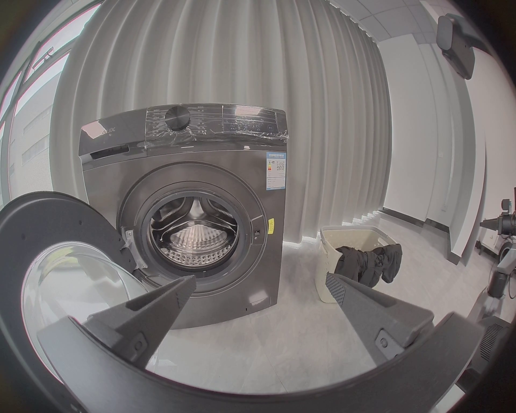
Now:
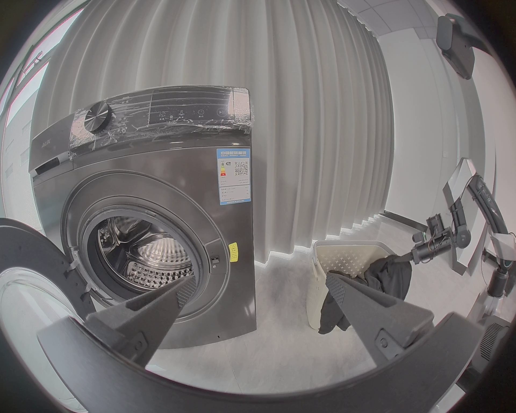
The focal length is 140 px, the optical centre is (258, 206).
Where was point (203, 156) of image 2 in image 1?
[257, 156]
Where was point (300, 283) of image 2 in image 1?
[309, 267]
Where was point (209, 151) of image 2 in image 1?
[262, 153]
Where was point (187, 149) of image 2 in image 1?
[248, 151]
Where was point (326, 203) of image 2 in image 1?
[330, 198]
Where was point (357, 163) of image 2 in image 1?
[357, 163]
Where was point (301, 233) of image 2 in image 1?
[308, 225]
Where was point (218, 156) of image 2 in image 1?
[267, 156]
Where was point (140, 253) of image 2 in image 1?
[172, 240]
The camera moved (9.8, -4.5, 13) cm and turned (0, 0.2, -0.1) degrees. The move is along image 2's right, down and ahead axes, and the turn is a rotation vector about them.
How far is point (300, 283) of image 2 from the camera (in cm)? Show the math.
Match in image 1: (309, 267)
Lens distortion: too large to triangulate
Depth ≈ 76.1 cm
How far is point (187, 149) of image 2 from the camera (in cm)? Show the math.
Match in image 1: (248, 151)
Lens distortion: too large to triangulate
Depth ≈ 21.9 cm
